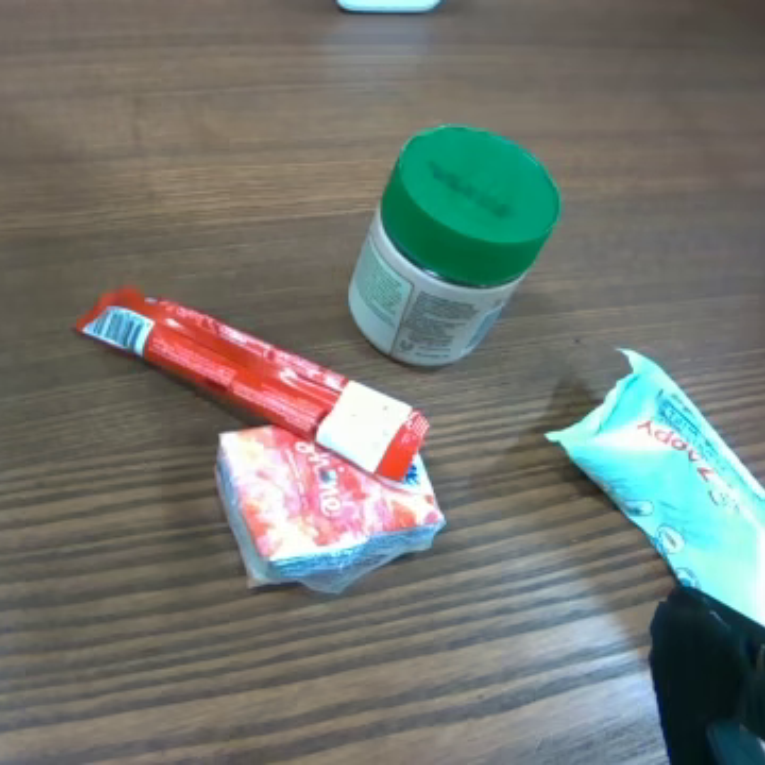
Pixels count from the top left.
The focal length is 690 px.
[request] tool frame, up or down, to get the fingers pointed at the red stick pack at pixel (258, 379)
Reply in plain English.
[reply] For pointing at the red stick pack at pixel (258, 379), the required vertical shift in the tool frame is down.
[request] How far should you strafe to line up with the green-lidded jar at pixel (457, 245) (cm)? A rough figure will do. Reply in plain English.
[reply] The lateral move that lines the hand up with the green-lidded jar at pixel (457, 245) is 6 centimetres right.
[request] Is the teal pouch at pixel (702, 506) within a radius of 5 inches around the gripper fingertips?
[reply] Nope
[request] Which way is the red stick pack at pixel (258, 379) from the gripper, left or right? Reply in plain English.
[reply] In the photo, the red stick pack at pixel (258, 379) is found to the left of the gripper.
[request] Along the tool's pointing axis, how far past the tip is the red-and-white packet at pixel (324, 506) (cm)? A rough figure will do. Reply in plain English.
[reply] In the pointing direction, the distance still to close between the jaws and the red-and-white packet at pixel (324, 506) is 13 centimetres.
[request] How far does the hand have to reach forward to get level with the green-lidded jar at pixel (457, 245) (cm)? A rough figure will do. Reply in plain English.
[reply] The approach depth from the fingertips to the green-lidded jar at pixel (457, 245) is about 18 centimetres.
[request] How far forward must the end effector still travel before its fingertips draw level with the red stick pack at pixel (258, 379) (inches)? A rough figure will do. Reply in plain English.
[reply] Along where the gripper points, the separation between its tips and the red stick pack at pixel (258, 379) is 7 inches.
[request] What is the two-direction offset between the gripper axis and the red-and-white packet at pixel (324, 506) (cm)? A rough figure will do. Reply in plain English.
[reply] To line the gripper up with the red-and-white packet at pixel (324, 506) in its own frame, it should move 1 centimetre right and 7 centimetres down.
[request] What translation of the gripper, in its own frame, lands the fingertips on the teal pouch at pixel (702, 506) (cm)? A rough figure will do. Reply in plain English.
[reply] In the gripper frame, the offset from the fingertips to the teal pouch at pixel (702, 506) is 16 centimetres right, 9 centimetres down and 15 centimetres forward.
